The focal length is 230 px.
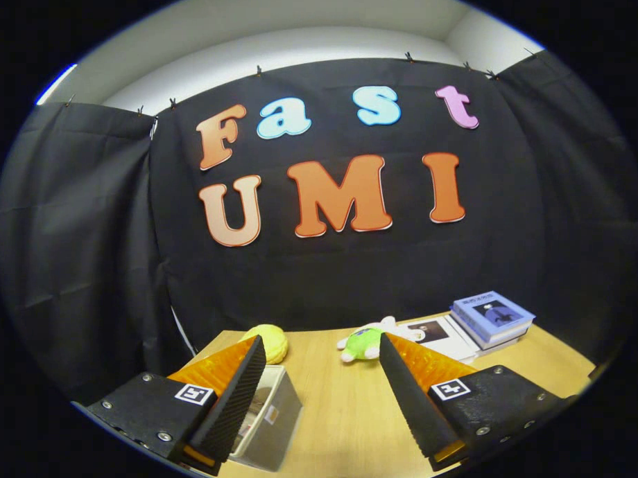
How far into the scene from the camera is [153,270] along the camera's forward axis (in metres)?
0.832

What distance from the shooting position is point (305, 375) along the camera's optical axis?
482 mm

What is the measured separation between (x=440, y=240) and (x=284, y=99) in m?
0.919

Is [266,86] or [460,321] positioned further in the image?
[266,86]

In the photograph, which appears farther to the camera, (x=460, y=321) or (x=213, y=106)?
(x=213, y=106)

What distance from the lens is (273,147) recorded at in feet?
2.690

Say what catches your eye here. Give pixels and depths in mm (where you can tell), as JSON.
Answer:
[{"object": "soft plush toy", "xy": [364, 343], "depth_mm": 497}, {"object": "translucent plastic storage box", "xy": [270, 418]}]

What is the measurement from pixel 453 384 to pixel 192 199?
3.522 feet

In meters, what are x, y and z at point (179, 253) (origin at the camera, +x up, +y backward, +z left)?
(-0.071, -0.906, 0.643)

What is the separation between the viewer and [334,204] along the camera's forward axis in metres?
0.803

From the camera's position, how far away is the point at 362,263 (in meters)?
0.809

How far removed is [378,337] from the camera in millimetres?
482

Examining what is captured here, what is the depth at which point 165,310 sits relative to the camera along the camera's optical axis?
0.840 m

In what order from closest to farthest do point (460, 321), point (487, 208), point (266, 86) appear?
point (460, 321) < point (487, 208) < point (266, 86)

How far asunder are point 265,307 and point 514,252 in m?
1.106

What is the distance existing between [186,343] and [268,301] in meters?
0.587

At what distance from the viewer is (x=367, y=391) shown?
0.386 meters

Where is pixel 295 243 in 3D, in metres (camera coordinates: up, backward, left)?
(-0.019, -0.838, 0.089)
